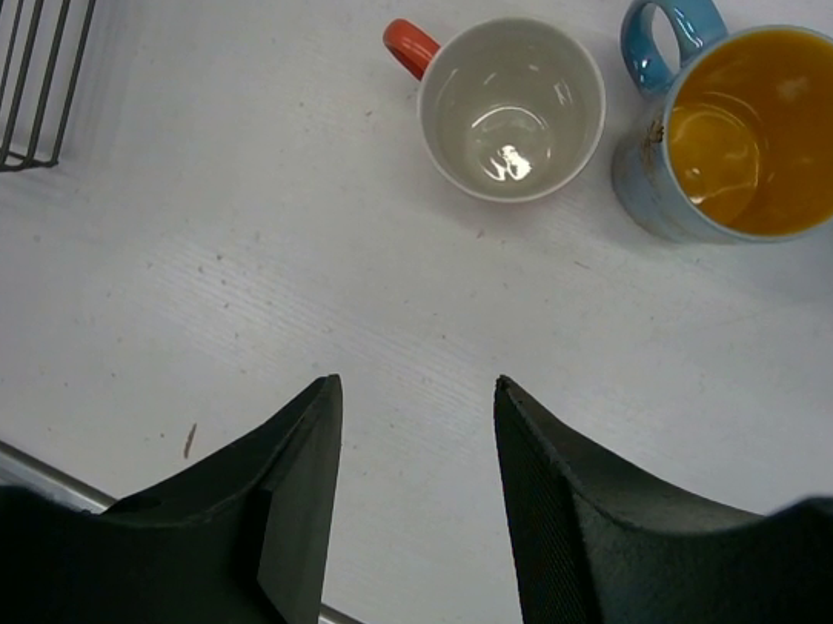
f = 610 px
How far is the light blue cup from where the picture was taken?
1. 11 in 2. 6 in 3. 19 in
1. 11 in
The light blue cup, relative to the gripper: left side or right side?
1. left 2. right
2. right
